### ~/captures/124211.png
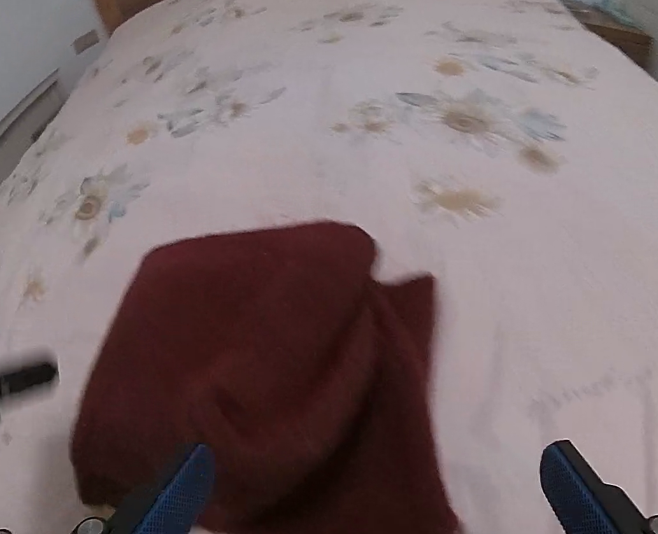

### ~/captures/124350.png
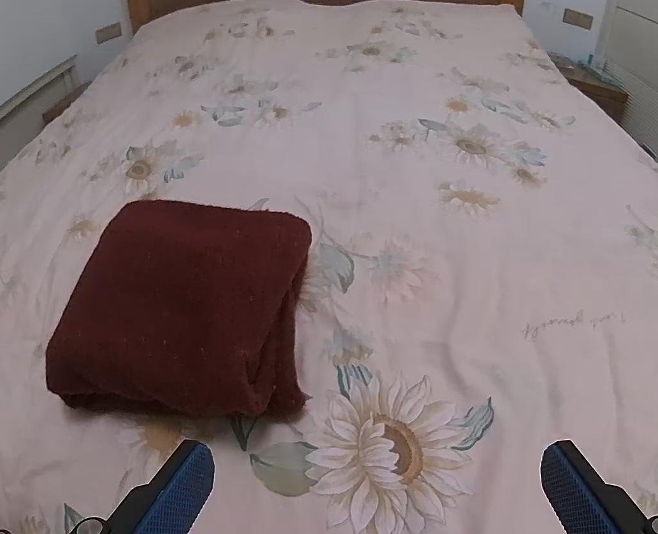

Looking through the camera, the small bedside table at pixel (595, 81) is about 134.4cm away.
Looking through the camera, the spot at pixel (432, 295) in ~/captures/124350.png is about 38.3cm away.
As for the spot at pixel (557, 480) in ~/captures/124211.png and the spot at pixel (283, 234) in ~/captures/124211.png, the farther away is the spot at pixel (283, 234) in ~/captures/124211.png.
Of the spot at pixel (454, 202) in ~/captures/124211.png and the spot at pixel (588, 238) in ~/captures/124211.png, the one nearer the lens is the spot at pixel (588, 238) in ~/captures/124211.png.
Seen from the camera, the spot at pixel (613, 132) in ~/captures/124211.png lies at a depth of 40.5cm.
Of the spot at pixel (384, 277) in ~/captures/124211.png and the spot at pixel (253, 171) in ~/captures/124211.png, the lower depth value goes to the spot at pixel (384, 277) in ~/captures/124211.png.
